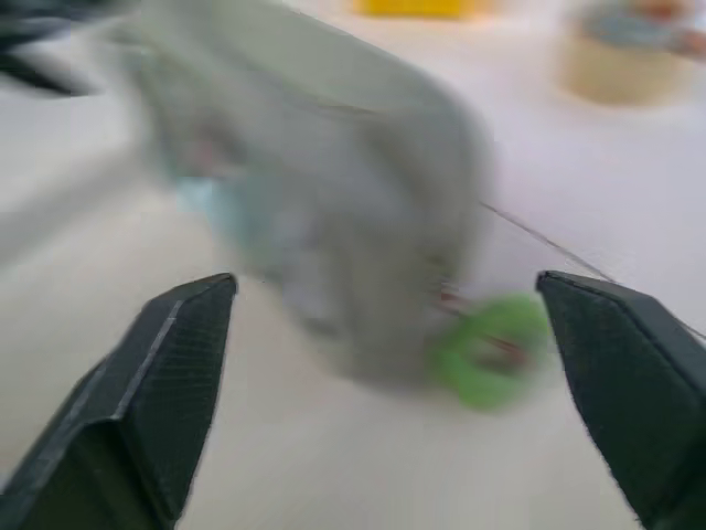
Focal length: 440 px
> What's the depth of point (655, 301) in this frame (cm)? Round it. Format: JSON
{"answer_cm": 7}
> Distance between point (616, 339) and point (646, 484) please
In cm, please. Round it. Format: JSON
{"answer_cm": 2}
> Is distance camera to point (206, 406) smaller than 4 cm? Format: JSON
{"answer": false}
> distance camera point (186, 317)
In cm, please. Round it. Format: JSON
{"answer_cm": 7}
